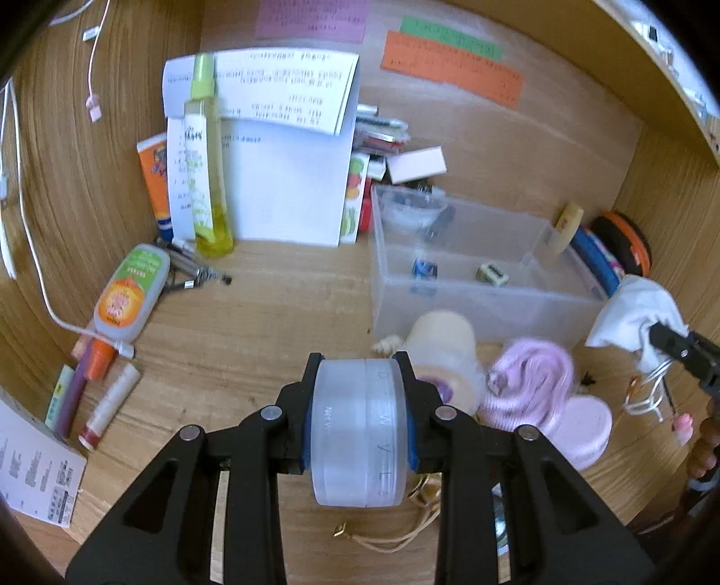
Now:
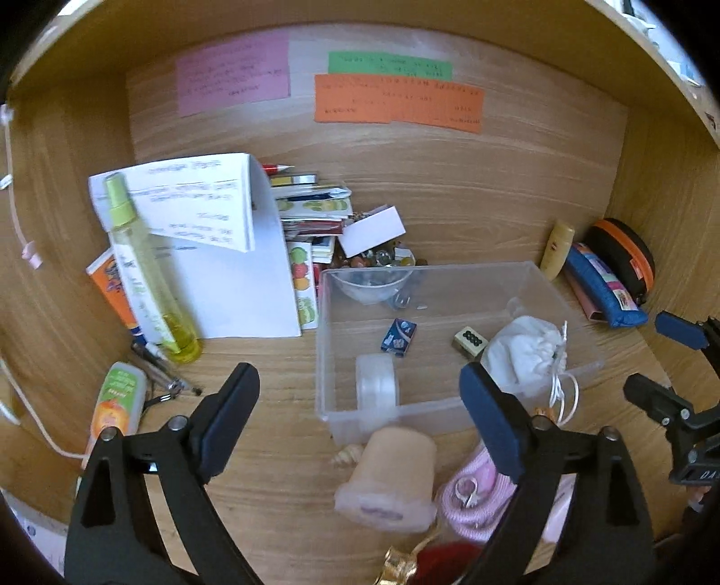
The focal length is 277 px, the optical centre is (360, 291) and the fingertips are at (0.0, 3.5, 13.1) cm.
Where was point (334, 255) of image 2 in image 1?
[384, 176]
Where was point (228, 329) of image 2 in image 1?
[265, 231]
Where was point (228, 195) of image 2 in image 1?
[330, 83]
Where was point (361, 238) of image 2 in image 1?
[408, 168]
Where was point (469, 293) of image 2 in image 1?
[492, 237]
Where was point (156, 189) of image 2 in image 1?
[251, 71]
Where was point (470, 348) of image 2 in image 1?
[494, 278]
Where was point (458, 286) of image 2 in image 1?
[484, 228]
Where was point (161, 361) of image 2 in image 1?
[188, 252]
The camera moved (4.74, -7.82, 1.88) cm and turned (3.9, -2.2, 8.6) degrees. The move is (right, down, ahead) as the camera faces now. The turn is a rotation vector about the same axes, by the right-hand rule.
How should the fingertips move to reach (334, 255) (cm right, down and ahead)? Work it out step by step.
Match in image 1: (384, 176)
Lens distortion: too large to triangulate
Estimated depth ~ 31.4 cm
Right of the camera = (x - centre x) * depth / focal length = (334 - 360) * 31.4 / 277 = -2.9 cm
Down from the camera = (y - centre y) * depth / focal length = (255 - 291) * 31.4 / 277 = -4.1 cm
From the fingertips = (right, down, depth) - fingertips = (-2.9, -4.1, 31.4) - (0.0, 3.5, 13.1) = (-2.9, -7.6, 18.3) cm
Between the fingers? no
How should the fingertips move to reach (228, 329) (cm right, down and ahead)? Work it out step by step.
Match in image 1: (265, 231)
Lens distortion: too large to triangulate
Estimated depth ~ 29.6 cm
Right of the camera ~ -15.4 cm
Down from the camera ~ 4.5 cm
From the fingertips = (right, down, depth) - fingertips = (-15.4, 4.5, 29.6) - (0.0, 3.5, 13.1) = (-15.4, 1.0, 16.5) cm
Between the fingers? no
